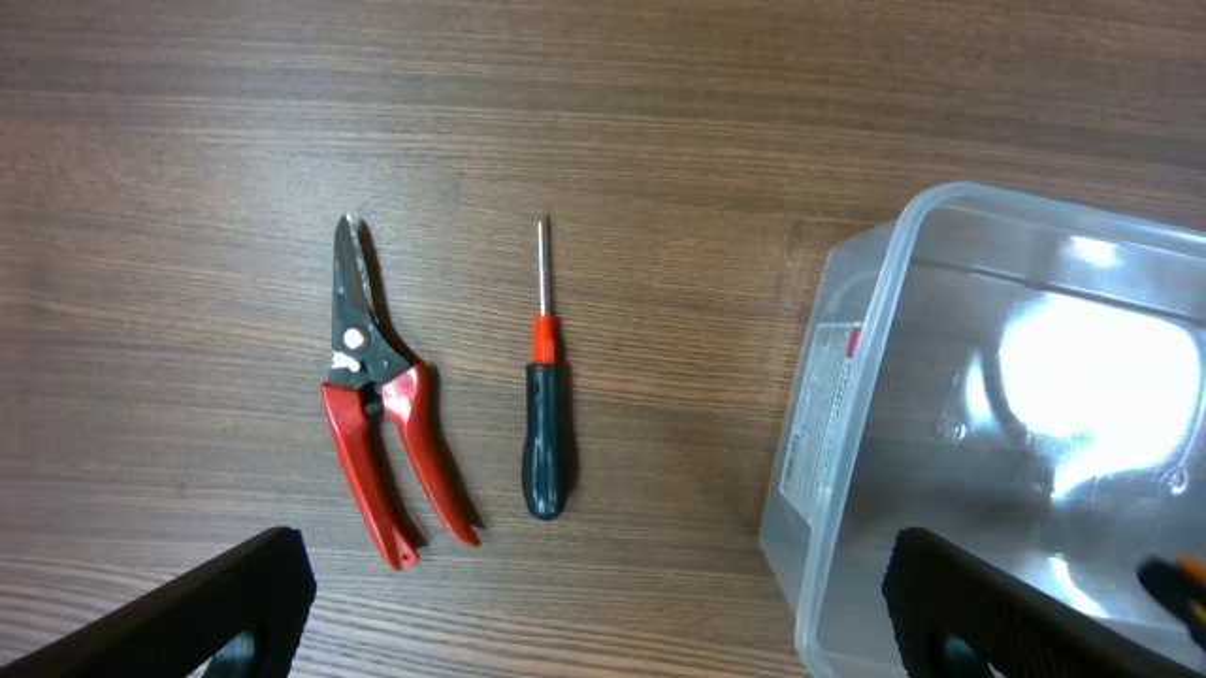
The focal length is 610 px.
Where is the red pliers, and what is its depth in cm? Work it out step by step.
Pixel: (374, 385)
Edge pixels: (325, 407), (426, 376)
Span in pixels = √((426 - 325)² + (407 - 376)²) = 106 px
Actual span ≈ 5.1 cm
Distance from the camera = focal length · actual span / span in pixels = 610 · 5.1 / 106 = 29.3 cm
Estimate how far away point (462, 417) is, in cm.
30.8
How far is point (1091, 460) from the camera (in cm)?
31.2
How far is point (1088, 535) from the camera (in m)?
0.314
